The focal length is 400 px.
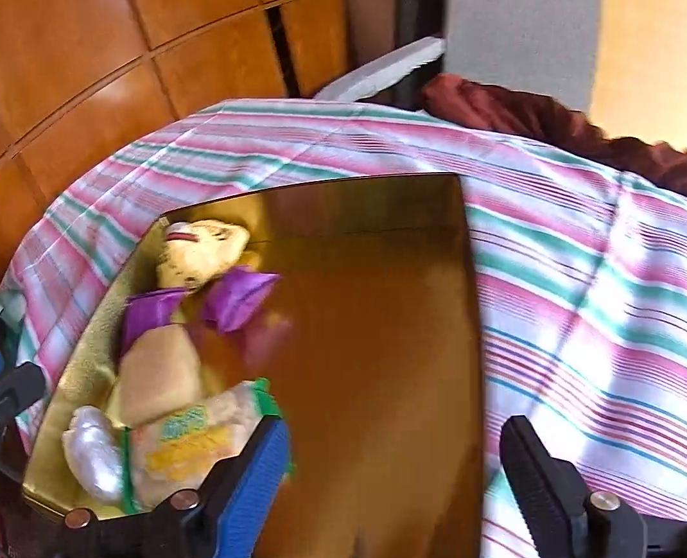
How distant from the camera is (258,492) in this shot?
0.088 metres

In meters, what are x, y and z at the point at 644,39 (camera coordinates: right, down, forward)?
(0.577, -0.513, 0.512)

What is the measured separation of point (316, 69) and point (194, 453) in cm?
123.5

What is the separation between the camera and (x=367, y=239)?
31.6 centimetres

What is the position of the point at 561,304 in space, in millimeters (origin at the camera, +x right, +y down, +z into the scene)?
(141, 14, 229)

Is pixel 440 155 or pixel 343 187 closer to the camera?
pixel 343 187

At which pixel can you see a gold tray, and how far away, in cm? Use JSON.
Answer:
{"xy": [390, 381], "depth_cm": 22.4}

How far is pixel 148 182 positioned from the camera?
541 mm

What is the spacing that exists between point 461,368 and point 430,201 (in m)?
0.130

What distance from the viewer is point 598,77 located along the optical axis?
2.067ft

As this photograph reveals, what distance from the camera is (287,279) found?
306 mm

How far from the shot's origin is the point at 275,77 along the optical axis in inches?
42.58

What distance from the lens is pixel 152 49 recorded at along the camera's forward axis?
0.750m

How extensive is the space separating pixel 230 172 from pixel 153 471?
0.376 meters

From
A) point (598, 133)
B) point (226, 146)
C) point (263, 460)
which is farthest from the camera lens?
point (226, 146)

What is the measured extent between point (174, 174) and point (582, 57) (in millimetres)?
815

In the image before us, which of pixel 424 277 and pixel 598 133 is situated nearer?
pixel 424 277

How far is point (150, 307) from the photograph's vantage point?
27.7cm
